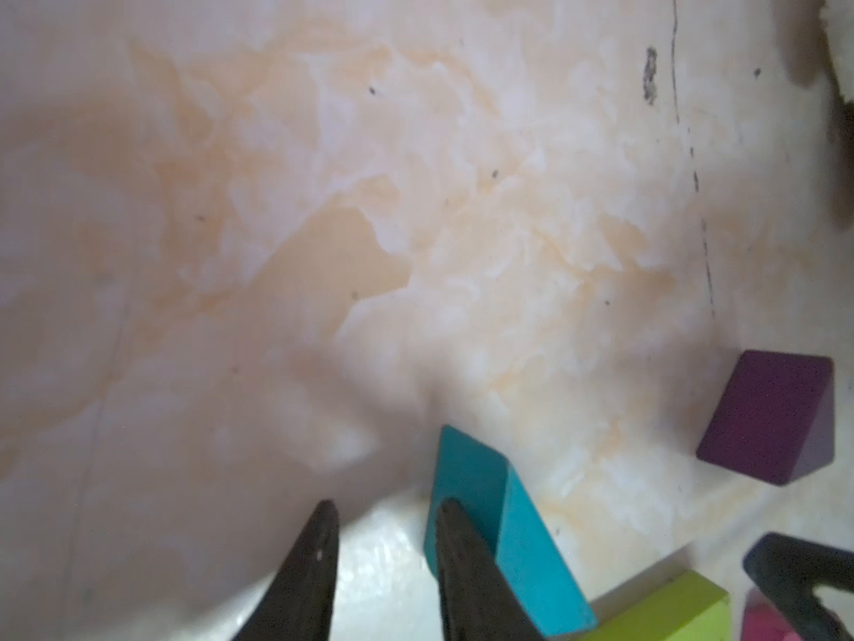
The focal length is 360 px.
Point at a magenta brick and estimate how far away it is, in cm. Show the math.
Pixel: (769, 437)
Edges: (757, 478), (798, 354)
Apparent size = sqrt((798 - 757)^2 + (478 - 354)^2) = 131 px
Real size ≈ 5.5 cm
Distance from the camera = focal length * real size / apparent size = 360 * 5.5 / 131 = 15.1 cm
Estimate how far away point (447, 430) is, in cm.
10.8
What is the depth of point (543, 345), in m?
0.124
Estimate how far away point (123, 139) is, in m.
0.077
